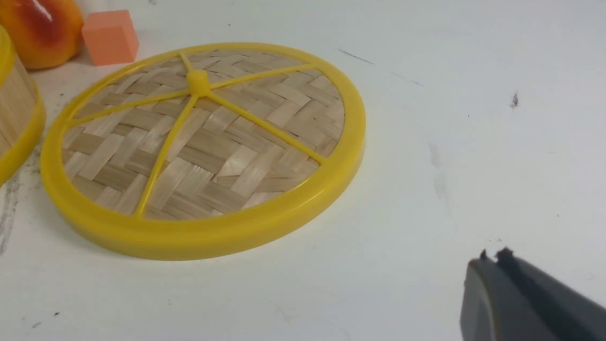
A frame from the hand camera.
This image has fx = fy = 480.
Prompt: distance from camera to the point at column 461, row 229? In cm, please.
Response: approx. 27.5cm

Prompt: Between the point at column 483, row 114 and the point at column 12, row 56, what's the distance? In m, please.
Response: approx. 0.337m

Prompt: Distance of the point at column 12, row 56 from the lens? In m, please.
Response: approx. 0.347m

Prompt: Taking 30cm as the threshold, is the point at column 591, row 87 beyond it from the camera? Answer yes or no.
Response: yes

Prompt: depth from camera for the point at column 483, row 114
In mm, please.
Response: approx. 349mm

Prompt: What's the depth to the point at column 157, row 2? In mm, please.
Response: approx. 537mm

